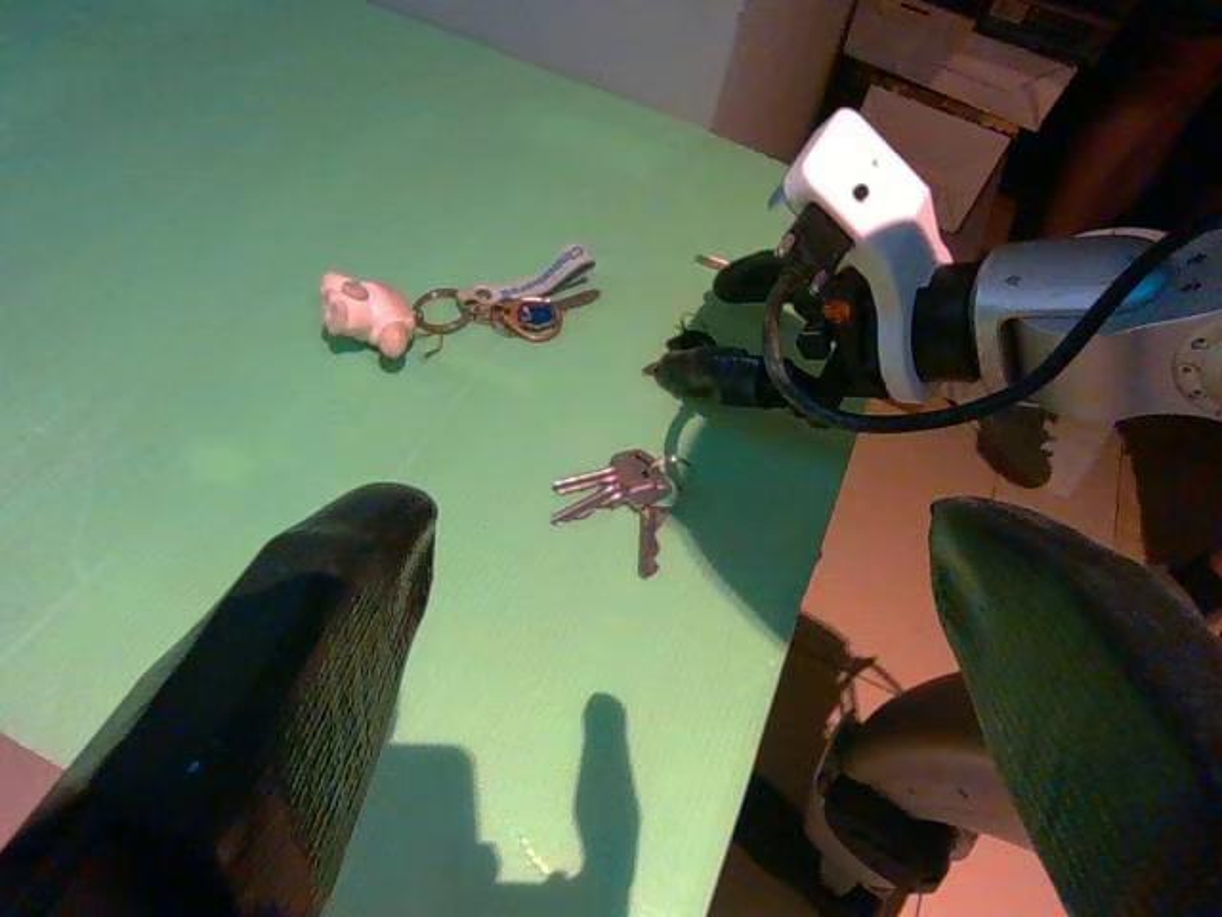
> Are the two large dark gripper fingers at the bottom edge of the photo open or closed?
The gripper is open.
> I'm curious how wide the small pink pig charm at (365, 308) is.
Just about 2.6 cm.
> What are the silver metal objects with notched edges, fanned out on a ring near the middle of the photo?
Keys
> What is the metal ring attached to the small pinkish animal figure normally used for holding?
Keys
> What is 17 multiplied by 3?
It is 51
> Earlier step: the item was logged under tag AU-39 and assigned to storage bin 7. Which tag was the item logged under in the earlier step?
Tag AU-39
